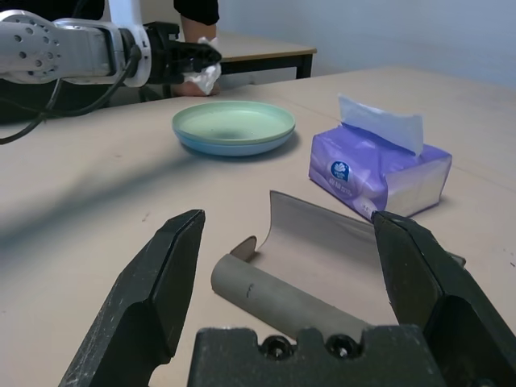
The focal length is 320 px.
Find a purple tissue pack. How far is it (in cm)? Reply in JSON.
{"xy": [373, 161], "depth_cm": 31.9}
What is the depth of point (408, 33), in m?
1.419
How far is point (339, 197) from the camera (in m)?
0.348
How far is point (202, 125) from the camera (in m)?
0.517
